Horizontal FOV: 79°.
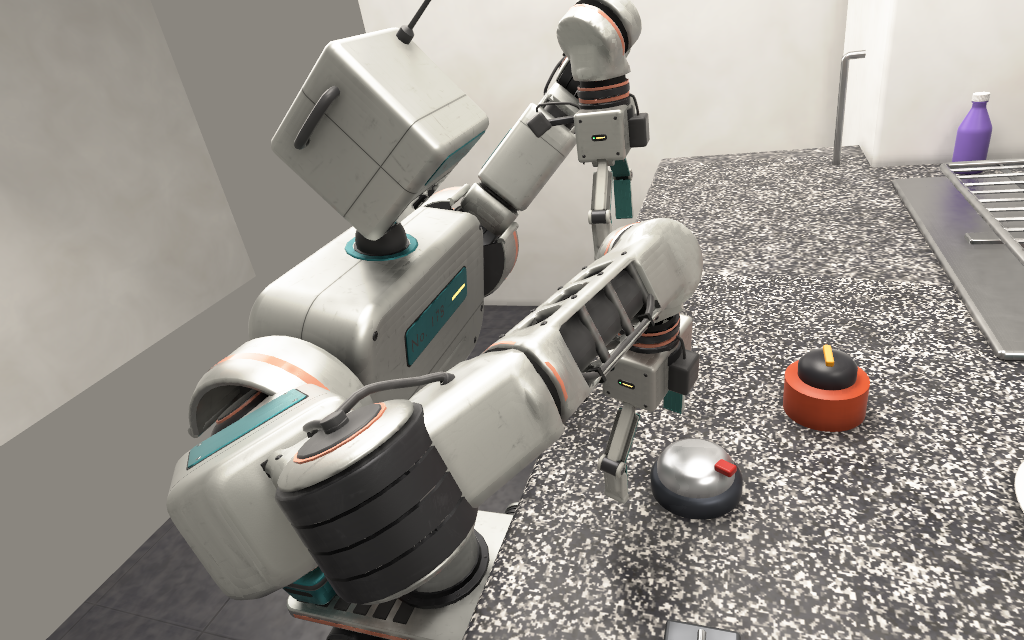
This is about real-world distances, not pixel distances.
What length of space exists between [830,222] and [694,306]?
0.497m

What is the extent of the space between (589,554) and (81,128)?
3691 millimetres

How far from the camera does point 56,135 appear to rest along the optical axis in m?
3.135

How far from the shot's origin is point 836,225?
140.3 cm

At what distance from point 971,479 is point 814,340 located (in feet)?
1.102

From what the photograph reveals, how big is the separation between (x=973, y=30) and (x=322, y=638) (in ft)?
7.562

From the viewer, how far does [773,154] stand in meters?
1.950

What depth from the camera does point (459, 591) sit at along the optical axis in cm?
112.9

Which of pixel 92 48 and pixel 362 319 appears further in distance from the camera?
pixel 92 48

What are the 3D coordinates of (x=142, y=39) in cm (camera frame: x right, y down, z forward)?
(-213.3, -161.9, 357.2)

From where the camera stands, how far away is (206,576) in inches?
79.16

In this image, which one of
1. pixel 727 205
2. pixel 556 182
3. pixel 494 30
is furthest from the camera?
pixel 556 182

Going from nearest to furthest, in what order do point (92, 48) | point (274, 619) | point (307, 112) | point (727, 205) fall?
point (307, 112) < point (727, 205) < point (274, 619) < point (92, 48)

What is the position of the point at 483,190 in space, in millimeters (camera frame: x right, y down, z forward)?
(-50, -229, 1093)

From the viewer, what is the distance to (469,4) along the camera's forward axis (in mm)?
2687

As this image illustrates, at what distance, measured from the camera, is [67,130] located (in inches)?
125.43

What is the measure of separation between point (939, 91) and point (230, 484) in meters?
1.853

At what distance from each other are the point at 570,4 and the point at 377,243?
2151 millimetres

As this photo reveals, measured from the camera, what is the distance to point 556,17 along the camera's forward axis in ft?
8.543

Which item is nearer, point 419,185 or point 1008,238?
point 419,185

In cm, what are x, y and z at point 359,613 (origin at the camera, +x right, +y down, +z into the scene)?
(-27.9, 53.6, 113.0)

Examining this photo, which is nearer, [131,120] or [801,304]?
[801,304]

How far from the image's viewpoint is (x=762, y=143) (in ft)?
8.513
